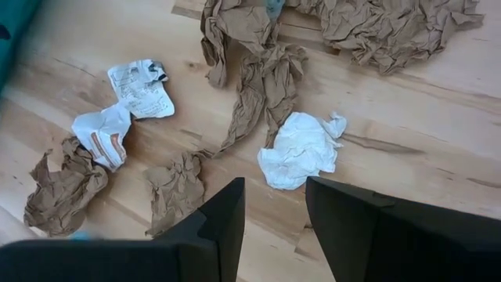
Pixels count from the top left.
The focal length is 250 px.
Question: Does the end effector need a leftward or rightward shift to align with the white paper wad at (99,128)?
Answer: Left

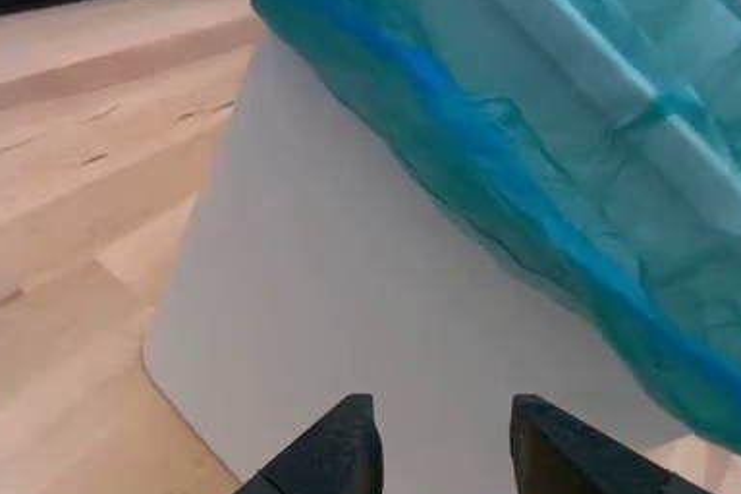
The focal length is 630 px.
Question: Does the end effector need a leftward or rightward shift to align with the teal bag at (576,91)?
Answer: Right

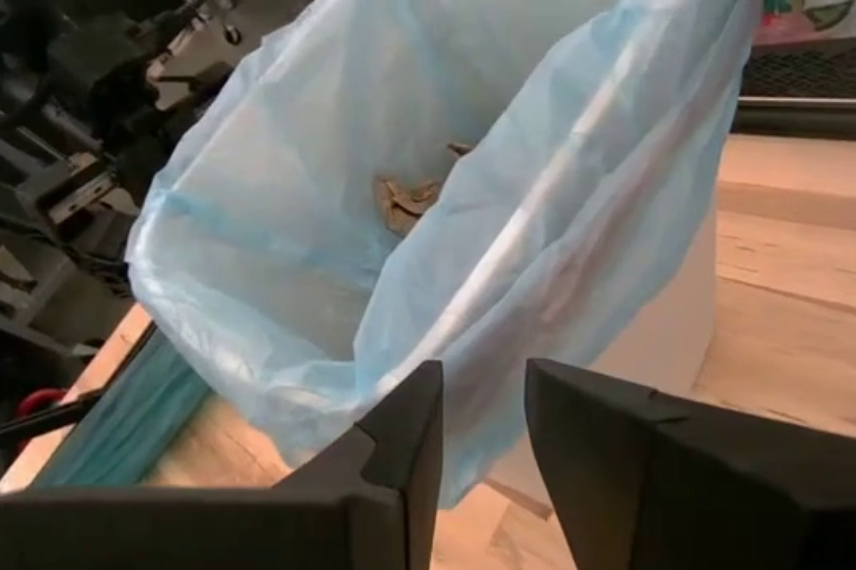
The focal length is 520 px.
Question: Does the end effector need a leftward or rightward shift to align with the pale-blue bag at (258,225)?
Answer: Left

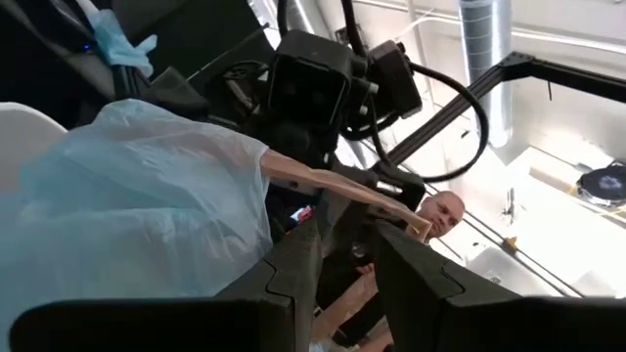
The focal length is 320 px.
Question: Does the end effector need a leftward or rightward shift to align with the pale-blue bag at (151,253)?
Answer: Left

